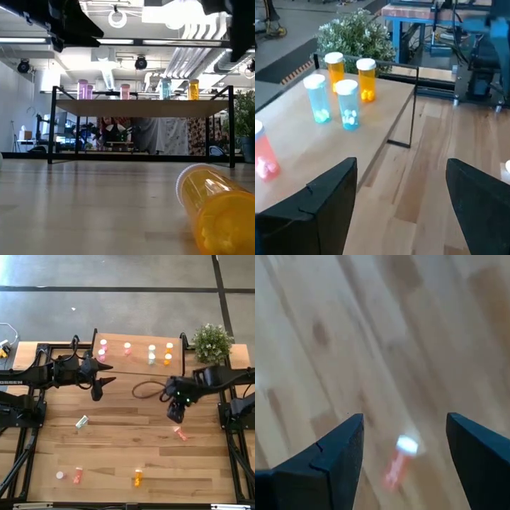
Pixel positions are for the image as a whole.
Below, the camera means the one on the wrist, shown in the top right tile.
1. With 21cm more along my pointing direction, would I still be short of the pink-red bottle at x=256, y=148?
No
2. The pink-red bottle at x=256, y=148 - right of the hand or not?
No
